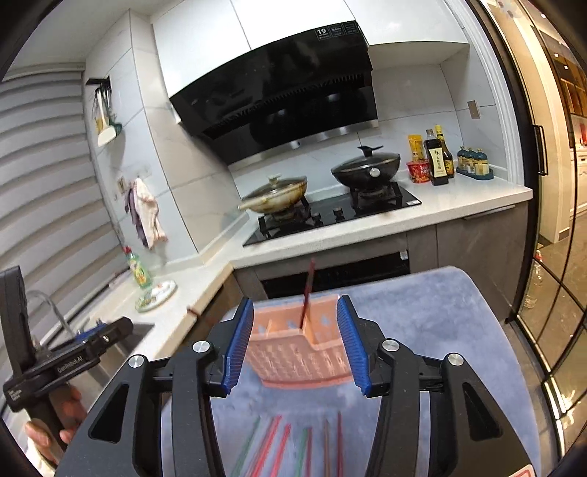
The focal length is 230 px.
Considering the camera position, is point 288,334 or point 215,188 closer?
point 288,334

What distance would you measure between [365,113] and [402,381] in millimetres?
1197

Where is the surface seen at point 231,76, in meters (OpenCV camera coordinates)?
(-0.268, -0.718, 0.732)

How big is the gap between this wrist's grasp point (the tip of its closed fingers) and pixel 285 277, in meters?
0.763

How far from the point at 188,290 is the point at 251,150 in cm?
81.5

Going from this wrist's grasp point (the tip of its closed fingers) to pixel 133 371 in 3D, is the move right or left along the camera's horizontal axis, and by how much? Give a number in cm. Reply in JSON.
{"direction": "left", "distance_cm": 6.0}

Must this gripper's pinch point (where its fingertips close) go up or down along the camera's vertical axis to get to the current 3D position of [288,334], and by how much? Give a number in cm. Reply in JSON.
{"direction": "down", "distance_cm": 8.3}

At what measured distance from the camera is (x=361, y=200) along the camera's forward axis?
96.3cm

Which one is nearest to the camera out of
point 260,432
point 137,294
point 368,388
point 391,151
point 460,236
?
point 368,388

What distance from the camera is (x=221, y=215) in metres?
1.140

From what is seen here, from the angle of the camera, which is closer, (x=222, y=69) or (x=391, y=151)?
(x=222, y=69)

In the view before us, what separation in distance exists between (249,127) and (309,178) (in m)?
0.449

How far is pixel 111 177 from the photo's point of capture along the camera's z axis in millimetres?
821

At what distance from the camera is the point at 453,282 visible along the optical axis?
42.8 centimetres

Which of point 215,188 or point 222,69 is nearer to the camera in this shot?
point 222,69

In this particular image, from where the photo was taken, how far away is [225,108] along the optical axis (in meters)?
0.850

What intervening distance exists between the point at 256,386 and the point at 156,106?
110.2 cm

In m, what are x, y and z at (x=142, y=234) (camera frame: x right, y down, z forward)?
(-0.683, -0.056, 0.856)

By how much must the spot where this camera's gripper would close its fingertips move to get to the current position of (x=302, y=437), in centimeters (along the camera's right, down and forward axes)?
(1.0, 25.5, 12.6)

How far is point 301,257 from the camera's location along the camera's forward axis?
0.826m

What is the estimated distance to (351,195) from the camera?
1072 millimetres

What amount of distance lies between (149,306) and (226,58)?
1.042 meters

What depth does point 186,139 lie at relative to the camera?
928mm

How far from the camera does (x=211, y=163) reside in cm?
112.3

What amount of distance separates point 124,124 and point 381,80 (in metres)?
1.318

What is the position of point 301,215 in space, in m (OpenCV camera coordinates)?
(0.029, -0.143, 1.030)

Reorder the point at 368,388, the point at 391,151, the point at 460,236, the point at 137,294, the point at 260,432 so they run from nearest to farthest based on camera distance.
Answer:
the point at 368,388, the point at 260,432, the point at 460,236, the point at 137,294, the point at 391,151
